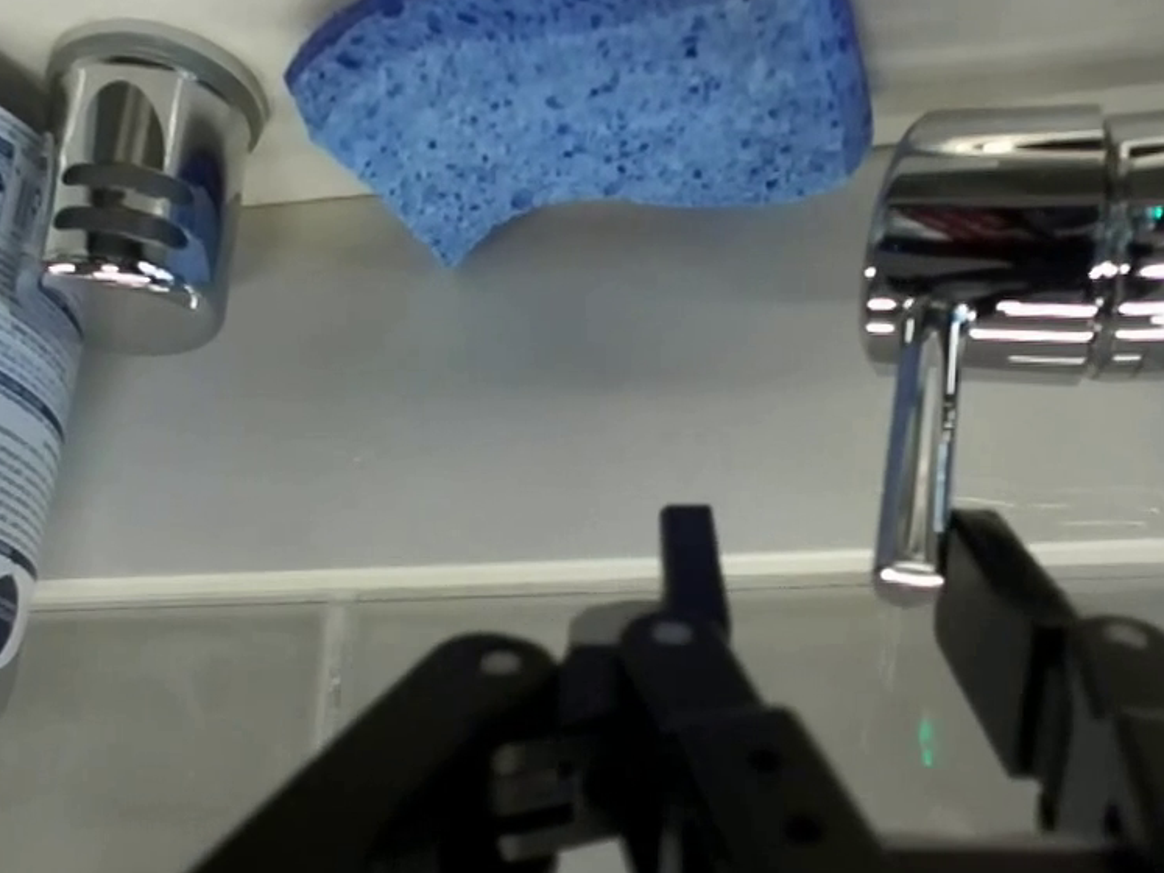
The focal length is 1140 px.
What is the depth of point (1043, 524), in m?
0.241
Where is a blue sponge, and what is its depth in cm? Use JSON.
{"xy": [638, 72], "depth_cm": 22.7}
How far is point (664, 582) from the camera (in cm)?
14.2
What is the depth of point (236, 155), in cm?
25.6
